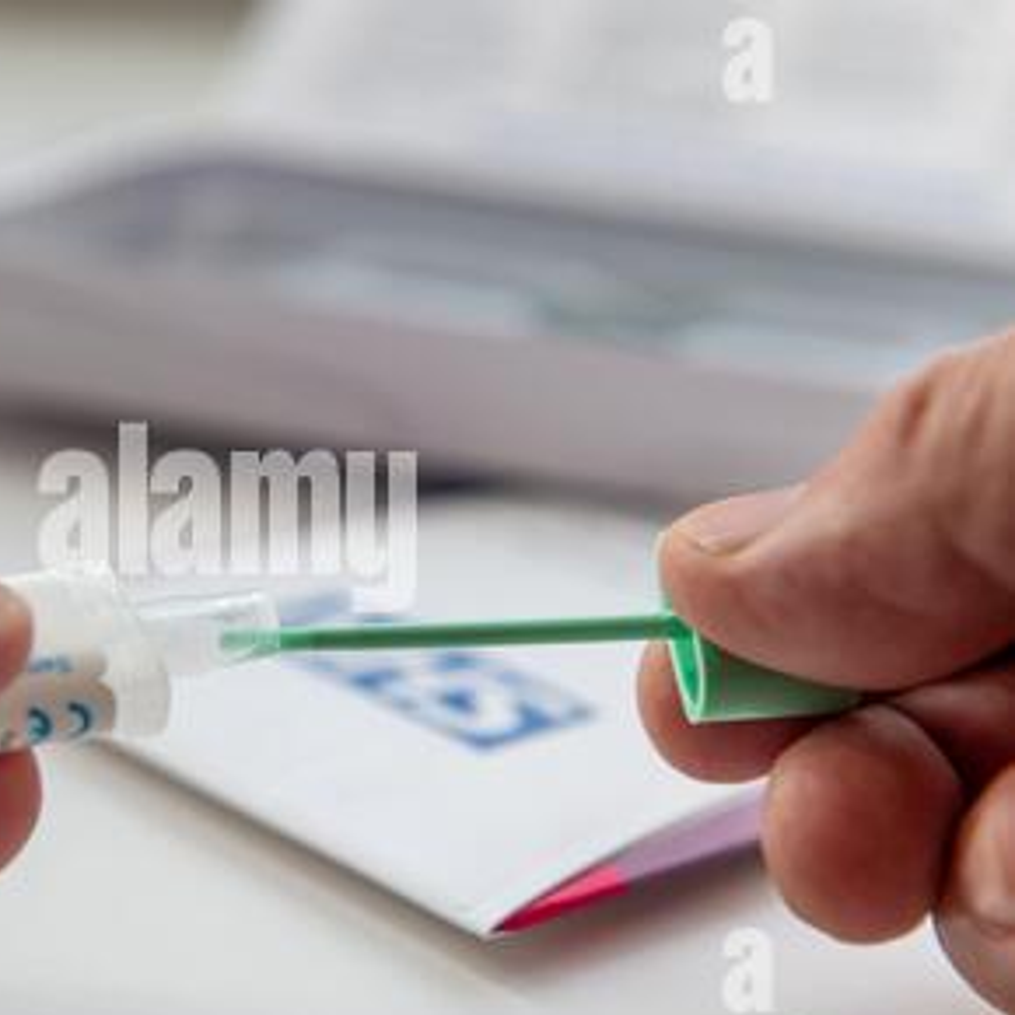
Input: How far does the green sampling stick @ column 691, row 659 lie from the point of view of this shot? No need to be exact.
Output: 344 millimetres
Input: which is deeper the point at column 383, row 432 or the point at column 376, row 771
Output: the point at column 383, row 432
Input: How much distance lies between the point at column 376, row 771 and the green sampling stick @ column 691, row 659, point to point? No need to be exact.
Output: 52 millimetres
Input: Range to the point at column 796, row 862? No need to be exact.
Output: 336 millimetres
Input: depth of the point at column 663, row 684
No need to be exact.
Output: 354 millimetres
